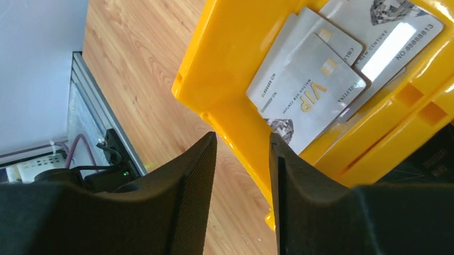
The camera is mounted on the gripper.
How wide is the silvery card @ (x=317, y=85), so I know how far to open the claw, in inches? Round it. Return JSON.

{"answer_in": 2}

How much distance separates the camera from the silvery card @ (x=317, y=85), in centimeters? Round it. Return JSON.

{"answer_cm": 20}

